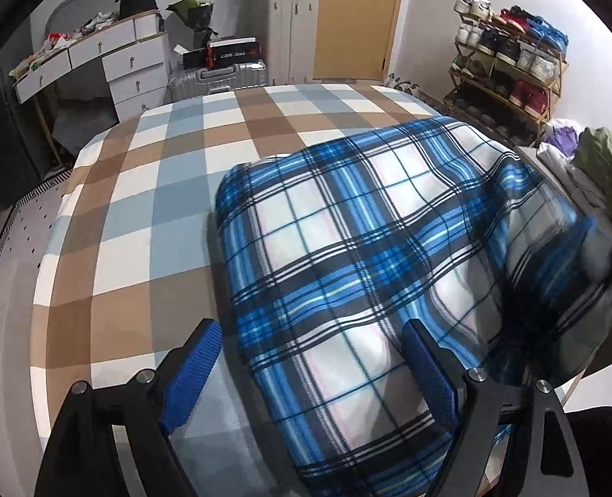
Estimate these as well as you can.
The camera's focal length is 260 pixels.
The photo places the surface at (x=408, y=56) at a depth of 153.4cm.
Between the surface at (x=470, y=390) and the surface at (x=230, y=403), the one closer to the camera is the surface at (x=470, y=390).
The estimated distance from the surface at (x=117, y=298) to the surface at (x=179, y=451) is 13.2cm.
